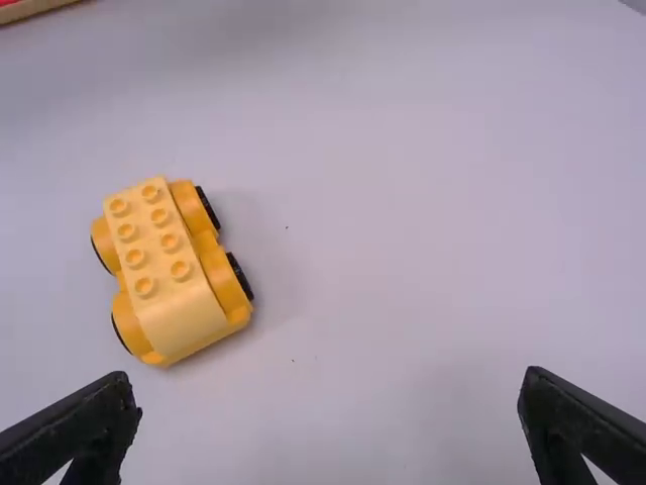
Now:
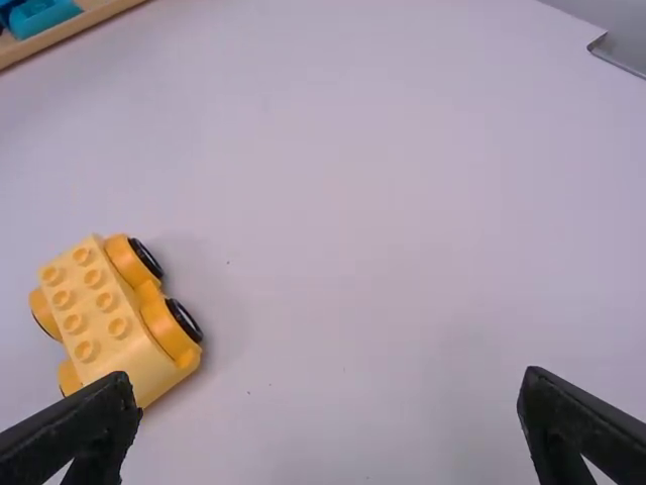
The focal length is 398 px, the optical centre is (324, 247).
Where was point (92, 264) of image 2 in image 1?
[159, 203]
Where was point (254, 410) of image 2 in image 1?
[296, 378]
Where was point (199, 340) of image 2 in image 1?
[251, 298]
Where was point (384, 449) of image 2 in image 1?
[422, 440]
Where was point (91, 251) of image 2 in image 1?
[160, 190]
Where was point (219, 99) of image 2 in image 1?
[296, 62]
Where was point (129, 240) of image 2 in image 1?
[195, 188]
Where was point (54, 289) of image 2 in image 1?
[119, 221]
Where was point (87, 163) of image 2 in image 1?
[156, 104]
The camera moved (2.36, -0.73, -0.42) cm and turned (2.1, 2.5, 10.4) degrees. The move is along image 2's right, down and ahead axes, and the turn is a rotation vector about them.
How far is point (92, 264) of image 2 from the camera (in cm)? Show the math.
Match in image 1: (159, 203)
Lens distortion: small
Corrected for the turn = (159, 203) rotated by (-2.1, -2.5, -10.4) degrees = (135, 250)
Disparity in x = 135 − 92 = 43 px
Pixels from centre = 135 − 324 = -189 px
Depth = (focal length × move right − pixels from centre × move ahead) ÷ disparity = (398 × 2.36 − (-189) × (-0.42)) ÷ 43 = (939.28 − 79.38) ÷ 43 = 859.9 ÷ 43 = 20.0 cm
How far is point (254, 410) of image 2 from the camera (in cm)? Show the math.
Match in image 1: (296, 378)
Lens distortion: small
Corrected for the turn = (296, 378) rotated by (-2.1, -2.5, -10.4) degrees = (304, 399)
Disparity in x = 304 − 254 = 50 px
Pixels from centre = 304 − 324 = -20 px
Depth = (focal length × move right − pixels from centre × move ahead) ÷ disparity = (398 × 2.36 − (-20) × (-0.42)) ÷ 50 = (939.28 − 8.4) ÷ 50 = 930.88 ÷ 50 = 18.6 cm
